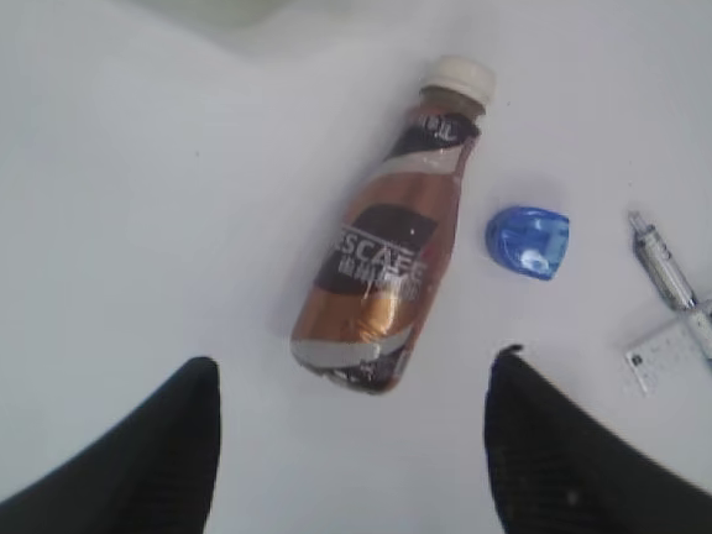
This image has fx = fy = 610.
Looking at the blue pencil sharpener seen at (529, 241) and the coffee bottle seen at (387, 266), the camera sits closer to the coffee bottle.
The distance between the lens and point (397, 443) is 13.3 inches.
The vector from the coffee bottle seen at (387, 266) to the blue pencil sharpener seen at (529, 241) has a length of 3.6 inches.
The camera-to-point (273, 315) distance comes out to 12.7 inches.
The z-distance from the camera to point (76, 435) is 12.6 inches.
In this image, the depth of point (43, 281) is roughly 12.1 inches.
